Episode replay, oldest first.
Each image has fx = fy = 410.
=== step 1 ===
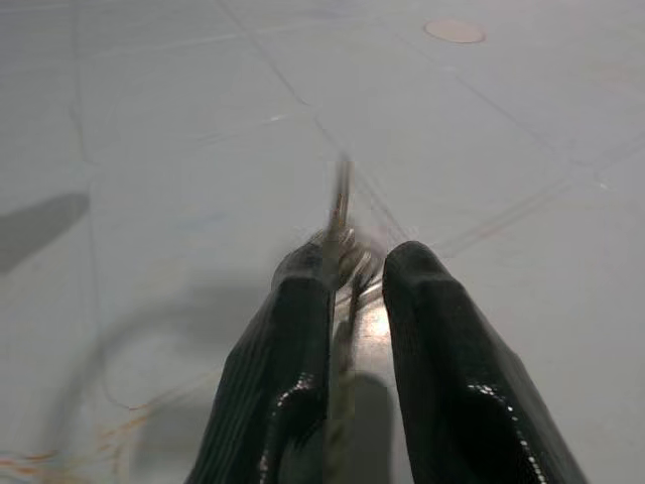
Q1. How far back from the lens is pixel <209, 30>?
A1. 26.5 cm

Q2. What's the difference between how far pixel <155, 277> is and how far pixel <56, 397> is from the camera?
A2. 2.6 cm

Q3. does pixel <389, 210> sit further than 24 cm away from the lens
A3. no

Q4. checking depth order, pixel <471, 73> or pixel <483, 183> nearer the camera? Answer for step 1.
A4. pixel <483, 183>

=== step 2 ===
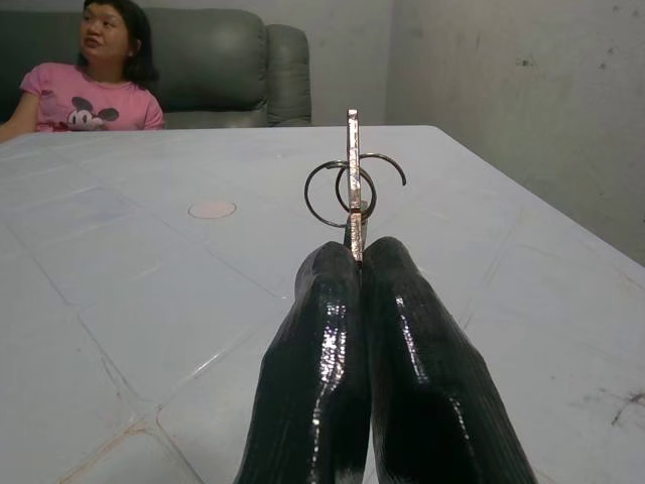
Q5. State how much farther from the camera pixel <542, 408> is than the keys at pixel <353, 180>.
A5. 7.3 cm

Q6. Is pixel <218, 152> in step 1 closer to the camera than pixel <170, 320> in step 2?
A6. yes

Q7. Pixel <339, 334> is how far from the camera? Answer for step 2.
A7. 6.4 cm

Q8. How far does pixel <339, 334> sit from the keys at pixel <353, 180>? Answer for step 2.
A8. 6.8 cm

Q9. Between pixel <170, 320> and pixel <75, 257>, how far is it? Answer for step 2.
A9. 12.4 cm

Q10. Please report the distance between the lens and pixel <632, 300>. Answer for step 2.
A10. 27.4 cm

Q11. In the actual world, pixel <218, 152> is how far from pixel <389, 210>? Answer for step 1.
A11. 7.7 cm

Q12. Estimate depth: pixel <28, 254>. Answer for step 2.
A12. 32.0 cm

